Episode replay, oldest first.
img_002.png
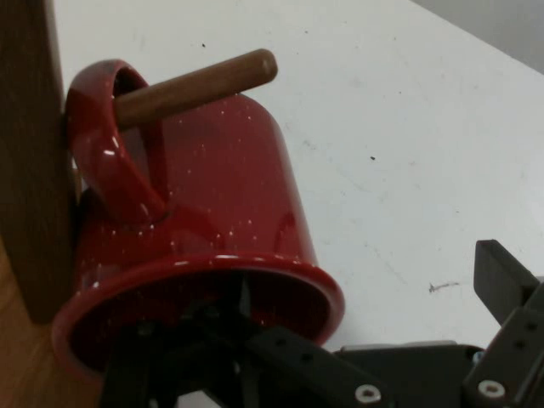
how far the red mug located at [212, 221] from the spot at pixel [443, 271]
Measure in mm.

205 mm

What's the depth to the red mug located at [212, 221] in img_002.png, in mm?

157 mm

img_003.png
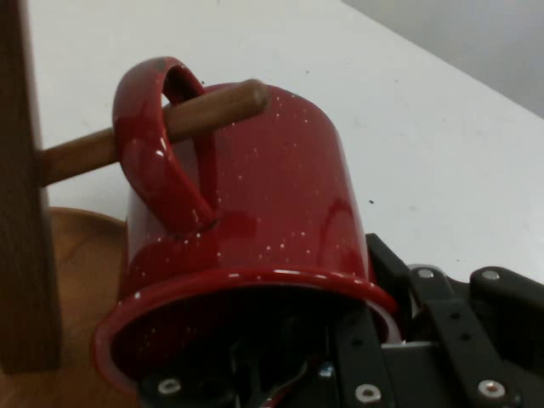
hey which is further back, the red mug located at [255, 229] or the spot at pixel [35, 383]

The spot at pixel [35, 383]

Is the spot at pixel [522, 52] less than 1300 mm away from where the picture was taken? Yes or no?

Yes

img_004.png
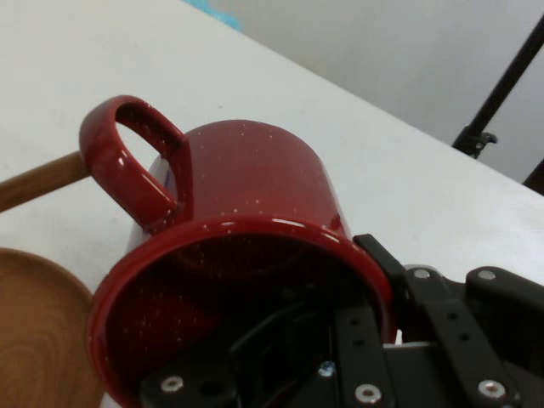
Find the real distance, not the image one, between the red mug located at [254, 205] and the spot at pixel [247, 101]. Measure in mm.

350 mm

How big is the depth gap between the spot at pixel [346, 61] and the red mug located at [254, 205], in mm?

780 mm

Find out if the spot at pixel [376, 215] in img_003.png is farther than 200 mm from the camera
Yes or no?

Yes

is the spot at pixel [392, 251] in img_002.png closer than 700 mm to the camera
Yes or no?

Yes

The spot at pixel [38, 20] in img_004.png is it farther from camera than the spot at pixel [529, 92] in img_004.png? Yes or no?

No

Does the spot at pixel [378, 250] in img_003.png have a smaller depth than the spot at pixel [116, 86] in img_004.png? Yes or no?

Yes

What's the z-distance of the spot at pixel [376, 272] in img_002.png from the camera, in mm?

307 mm

